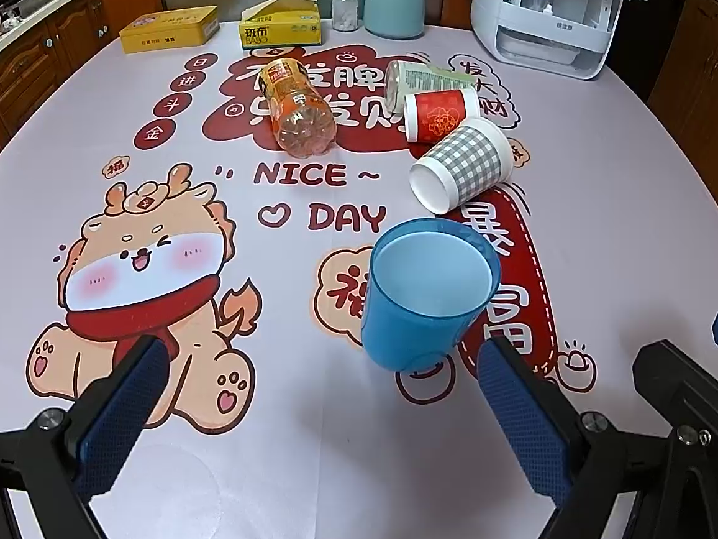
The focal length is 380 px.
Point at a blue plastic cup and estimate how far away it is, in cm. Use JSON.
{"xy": [424, 297], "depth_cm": 18.4}
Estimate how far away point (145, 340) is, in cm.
10.1
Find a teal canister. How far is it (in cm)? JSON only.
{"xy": [394, 1], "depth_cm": 55.1}
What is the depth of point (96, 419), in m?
0.068
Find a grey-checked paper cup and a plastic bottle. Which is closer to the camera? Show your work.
Grey-checked paper cup: at (461, 172), depth ≈ 30.7 cm
Plastic bottle: at (294, 113), depth ≈ 35.4 cm
Depths: 30.7 < 35.4
Closer to the camera: grey-checked paper cup
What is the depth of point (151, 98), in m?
0.495
